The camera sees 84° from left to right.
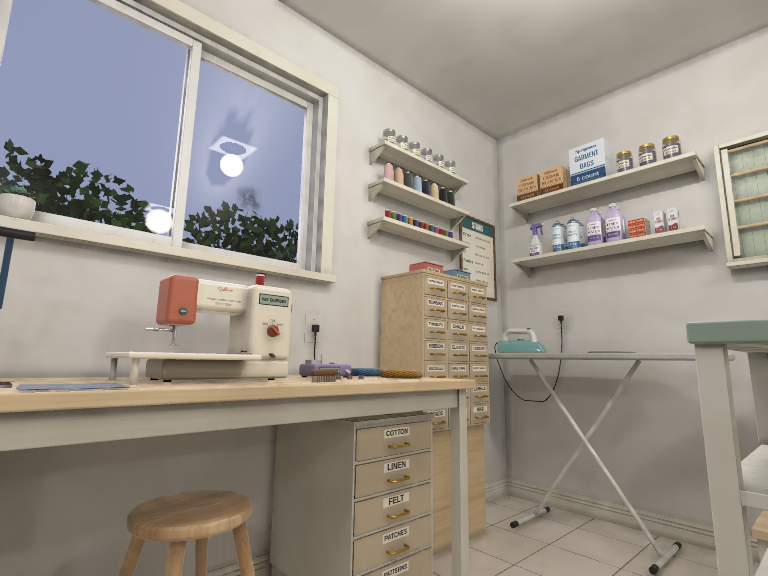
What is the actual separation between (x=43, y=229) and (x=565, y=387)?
2.559m

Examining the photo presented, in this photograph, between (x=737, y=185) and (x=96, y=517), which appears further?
(x=737, y=185)

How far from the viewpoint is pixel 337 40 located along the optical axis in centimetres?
216.2

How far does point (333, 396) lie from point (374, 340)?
2.971ft

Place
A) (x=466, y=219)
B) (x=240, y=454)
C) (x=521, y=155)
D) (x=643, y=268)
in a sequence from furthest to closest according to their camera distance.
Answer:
(x=521, y=155) > (x=466, y=219) > (x=643, y=268) > (x=240, y=454)

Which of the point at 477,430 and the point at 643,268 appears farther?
the point at 643,268

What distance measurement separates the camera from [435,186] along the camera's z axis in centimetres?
241.4

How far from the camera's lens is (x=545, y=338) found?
2661mm

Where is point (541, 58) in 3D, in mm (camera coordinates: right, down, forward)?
(846, -1233, 2281)

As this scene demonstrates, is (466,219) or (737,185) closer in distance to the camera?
(737,185)

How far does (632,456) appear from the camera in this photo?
2230 mm

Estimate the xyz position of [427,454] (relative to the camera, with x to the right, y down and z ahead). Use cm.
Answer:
(15.8, 60.6, 154.5)

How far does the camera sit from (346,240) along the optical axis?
6.733ft

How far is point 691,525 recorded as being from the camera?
2006 millimetres

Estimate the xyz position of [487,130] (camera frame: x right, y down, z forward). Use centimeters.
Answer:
(73.0, -111.1, 299.6)

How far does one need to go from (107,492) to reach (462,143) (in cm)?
259.2

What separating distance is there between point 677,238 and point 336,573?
2.116m

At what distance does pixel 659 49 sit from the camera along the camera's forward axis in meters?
2.202

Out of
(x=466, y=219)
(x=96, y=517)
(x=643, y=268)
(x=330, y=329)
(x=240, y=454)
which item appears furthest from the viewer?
(x=466, y=219)

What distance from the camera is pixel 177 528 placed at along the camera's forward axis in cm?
95.0

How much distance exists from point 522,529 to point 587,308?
1256 millimetres

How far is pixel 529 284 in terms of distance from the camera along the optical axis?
2.788 metres

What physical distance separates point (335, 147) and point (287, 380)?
122.1cm
